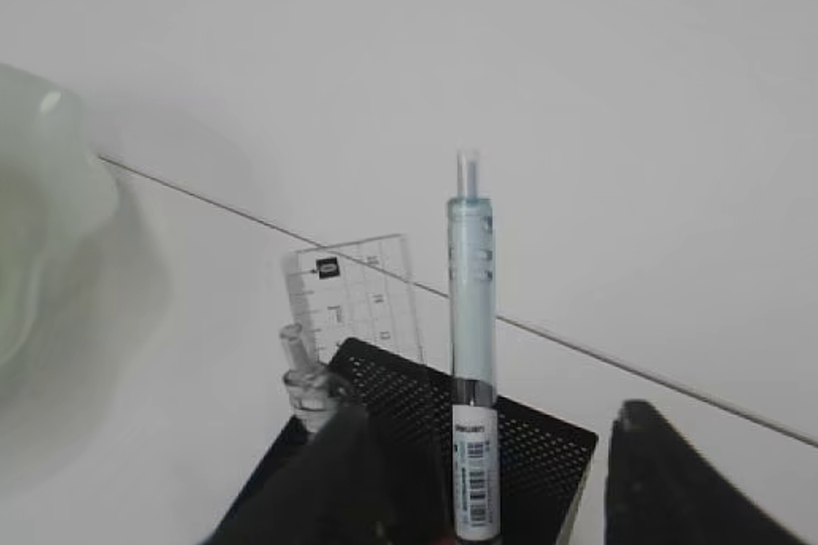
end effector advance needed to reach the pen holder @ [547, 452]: 66 mm.
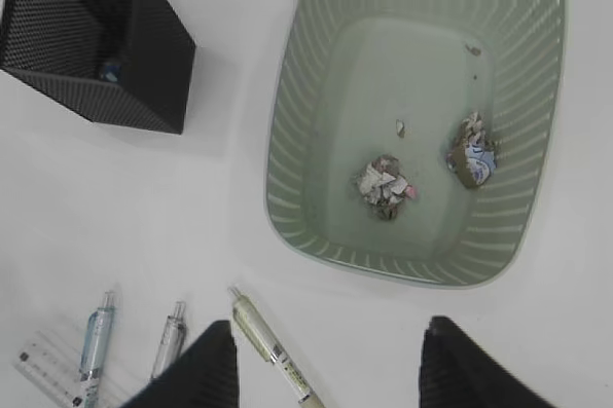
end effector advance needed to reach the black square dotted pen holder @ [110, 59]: 303 mm.
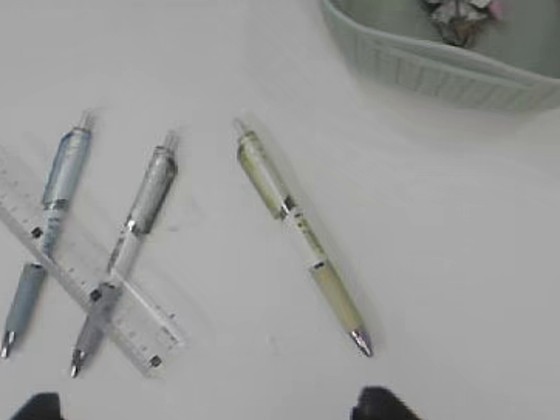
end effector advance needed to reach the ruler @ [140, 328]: 270 mm.
